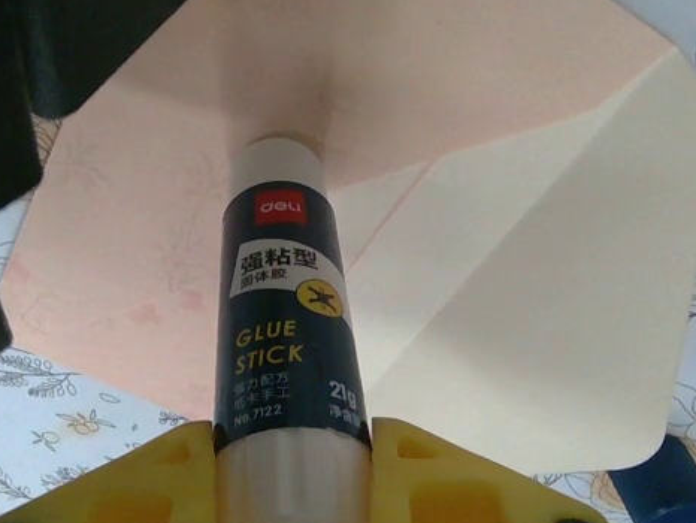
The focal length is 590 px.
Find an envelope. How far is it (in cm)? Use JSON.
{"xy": [478, 99], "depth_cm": 13.5}
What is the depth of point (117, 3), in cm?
8.2
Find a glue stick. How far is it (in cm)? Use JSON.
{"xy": [293, 435], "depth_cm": 7.5}
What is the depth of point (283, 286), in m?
0.10
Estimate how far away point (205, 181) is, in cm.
14.9
